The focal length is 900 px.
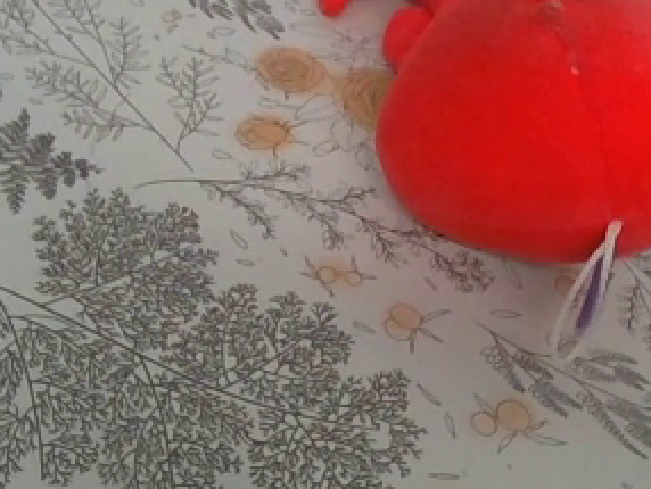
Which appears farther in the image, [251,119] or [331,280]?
[251,119]

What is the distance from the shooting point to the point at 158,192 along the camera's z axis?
1.059 ft

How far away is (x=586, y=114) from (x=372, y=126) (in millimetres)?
118

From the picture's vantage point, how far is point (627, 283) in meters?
0.341

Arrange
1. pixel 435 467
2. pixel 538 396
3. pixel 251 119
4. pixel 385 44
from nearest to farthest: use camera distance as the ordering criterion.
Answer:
pixel 435 467 → pixel 538 396 → pixel 251 119 → pixel 385 44

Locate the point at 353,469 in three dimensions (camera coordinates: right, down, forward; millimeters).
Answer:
(9, 66, 277)

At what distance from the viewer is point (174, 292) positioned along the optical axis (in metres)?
0.300

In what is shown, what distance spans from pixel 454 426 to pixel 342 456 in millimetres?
38

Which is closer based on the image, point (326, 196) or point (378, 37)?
point (326, 196)

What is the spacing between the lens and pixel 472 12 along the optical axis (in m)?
0.295

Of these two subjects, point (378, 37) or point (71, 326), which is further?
point (378, 37)

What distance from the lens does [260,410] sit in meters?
0.283

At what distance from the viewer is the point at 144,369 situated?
0.928ft

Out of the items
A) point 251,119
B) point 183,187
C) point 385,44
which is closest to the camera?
point 183,187

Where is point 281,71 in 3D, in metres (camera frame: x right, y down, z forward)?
(-0.018, -0.073, 0.371)

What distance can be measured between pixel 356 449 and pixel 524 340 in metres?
0.075

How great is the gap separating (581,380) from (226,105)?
0.168 m

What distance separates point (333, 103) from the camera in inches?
14.43

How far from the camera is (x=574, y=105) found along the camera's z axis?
0.263m

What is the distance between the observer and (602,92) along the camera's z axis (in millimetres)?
262

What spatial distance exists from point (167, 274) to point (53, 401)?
5.5 centimetres

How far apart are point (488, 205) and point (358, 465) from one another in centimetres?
8.9

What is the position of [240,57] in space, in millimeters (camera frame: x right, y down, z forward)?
(-36, -78, 371)
